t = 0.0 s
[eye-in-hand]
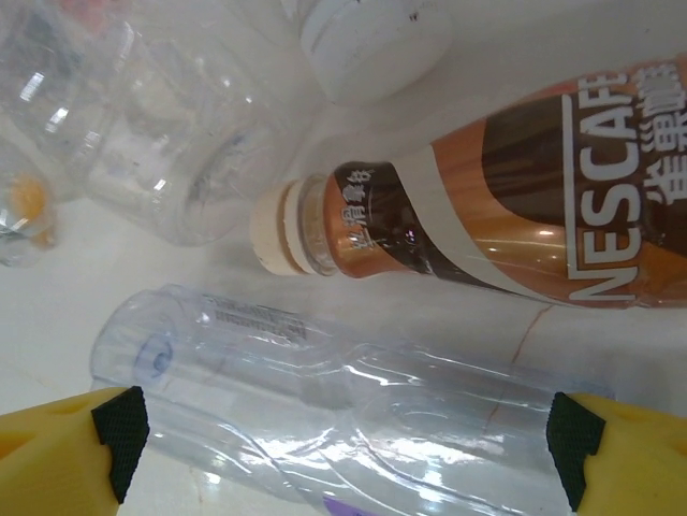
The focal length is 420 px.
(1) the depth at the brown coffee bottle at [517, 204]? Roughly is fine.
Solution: ~89 mm
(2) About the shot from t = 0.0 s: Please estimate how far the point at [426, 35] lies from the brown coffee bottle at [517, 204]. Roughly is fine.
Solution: ~52 mm
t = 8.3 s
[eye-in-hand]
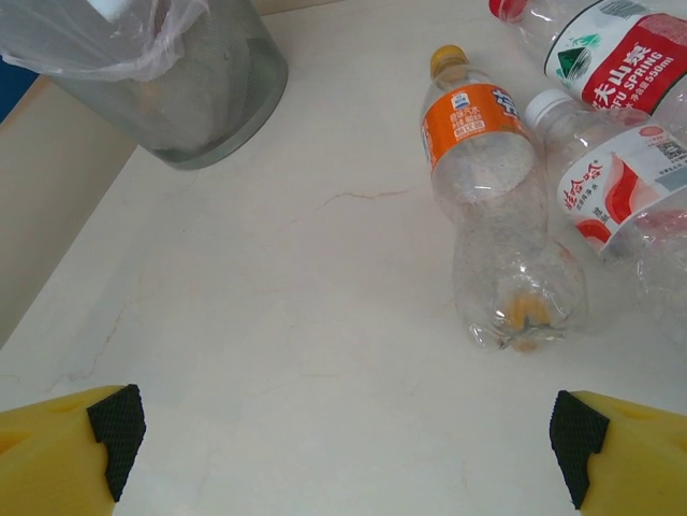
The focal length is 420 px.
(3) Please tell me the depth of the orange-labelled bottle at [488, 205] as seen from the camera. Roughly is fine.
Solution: ~253 mm
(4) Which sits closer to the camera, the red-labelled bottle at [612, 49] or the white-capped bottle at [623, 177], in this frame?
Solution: the white-capped bottle
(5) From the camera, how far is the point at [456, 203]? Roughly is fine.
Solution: ~273 mm
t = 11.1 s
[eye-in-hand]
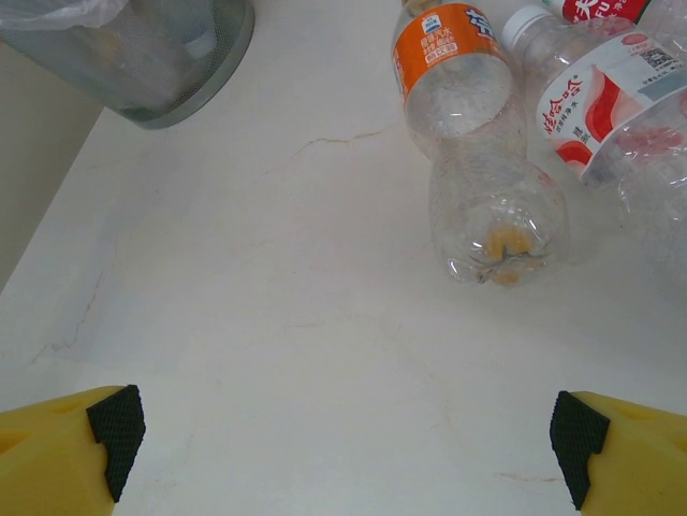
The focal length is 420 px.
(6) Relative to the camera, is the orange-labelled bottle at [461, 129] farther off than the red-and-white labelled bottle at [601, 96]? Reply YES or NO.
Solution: YES
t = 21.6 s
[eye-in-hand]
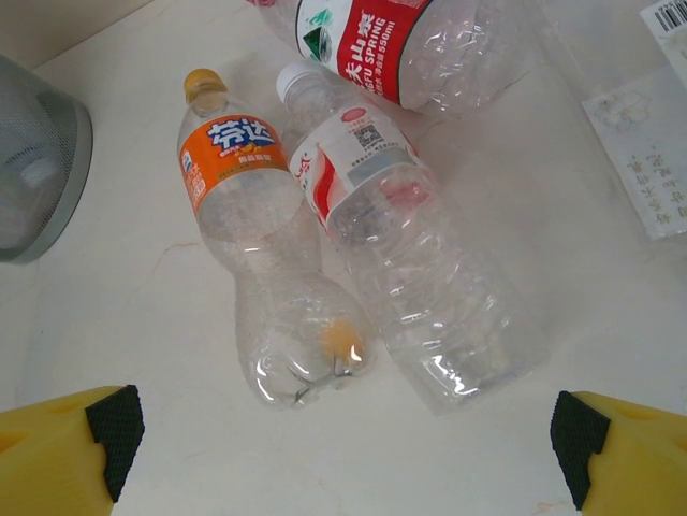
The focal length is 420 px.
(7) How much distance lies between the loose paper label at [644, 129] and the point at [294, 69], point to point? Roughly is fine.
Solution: ~198 mm
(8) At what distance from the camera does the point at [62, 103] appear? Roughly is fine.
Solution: ~461 mm
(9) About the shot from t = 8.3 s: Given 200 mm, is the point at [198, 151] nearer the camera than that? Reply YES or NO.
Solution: NO
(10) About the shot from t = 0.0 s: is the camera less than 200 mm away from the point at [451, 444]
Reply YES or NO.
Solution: YES
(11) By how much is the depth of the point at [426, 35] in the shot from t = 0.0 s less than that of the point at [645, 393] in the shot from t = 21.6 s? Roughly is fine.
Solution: 72 mm
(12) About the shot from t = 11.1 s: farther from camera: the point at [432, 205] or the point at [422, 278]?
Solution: the point at [422, 278]
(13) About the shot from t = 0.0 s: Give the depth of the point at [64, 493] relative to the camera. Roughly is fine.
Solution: ~69 mm
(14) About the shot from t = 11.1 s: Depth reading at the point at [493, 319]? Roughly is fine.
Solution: ~250 mm
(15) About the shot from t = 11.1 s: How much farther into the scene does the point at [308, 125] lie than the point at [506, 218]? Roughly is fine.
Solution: ~181 mm
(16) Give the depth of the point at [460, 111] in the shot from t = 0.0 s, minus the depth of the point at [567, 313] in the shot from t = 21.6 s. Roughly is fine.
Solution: -63 mm
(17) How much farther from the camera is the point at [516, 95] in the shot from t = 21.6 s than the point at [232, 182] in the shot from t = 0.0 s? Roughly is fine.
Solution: 68 mm
